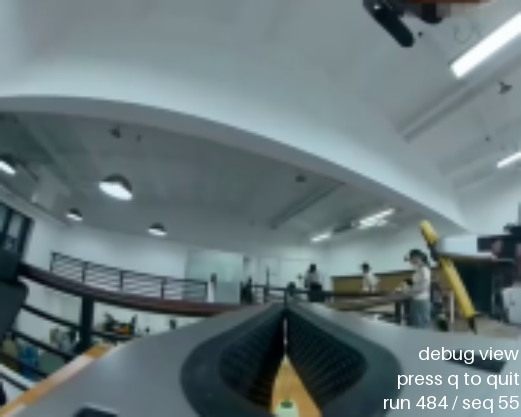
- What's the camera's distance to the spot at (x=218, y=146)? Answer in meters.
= 2.90
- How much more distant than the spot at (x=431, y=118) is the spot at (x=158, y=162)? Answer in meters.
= 1.35
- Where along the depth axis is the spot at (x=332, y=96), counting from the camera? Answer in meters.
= 1.88
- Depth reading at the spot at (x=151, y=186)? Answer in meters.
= 3.92
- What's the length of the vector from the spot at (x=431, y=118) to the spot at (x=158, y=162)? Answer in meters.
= 4.65
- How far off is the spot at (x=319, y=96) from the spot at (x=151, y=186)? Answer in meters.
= 3.87
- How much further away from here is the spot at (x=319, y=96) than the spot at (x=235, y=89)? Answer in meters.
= 0.41
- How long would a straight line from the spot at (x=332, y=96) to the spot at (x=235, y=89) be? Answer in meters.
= 1.23
